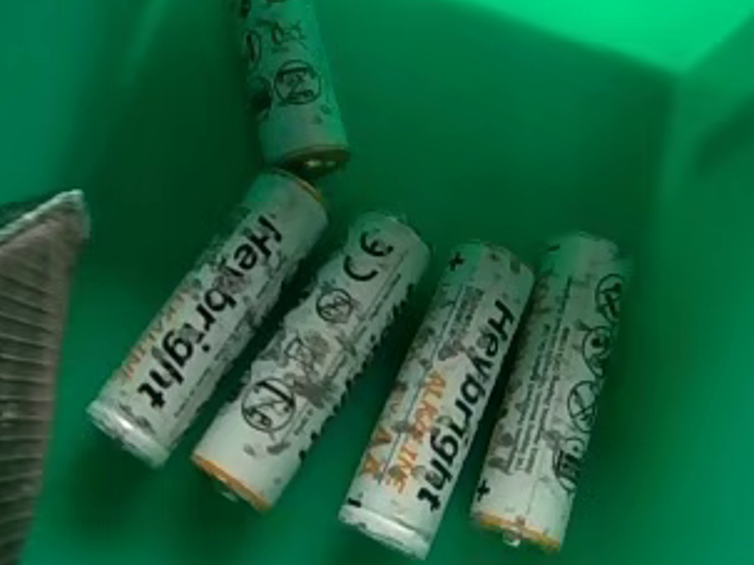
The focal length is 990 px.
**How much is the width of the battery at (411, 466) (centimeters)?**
1.6 cm

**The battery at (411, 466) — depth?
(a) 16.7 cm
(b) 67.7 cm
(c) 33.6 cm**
a

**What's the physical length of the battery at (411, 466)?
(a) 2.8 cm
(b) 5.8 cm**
b

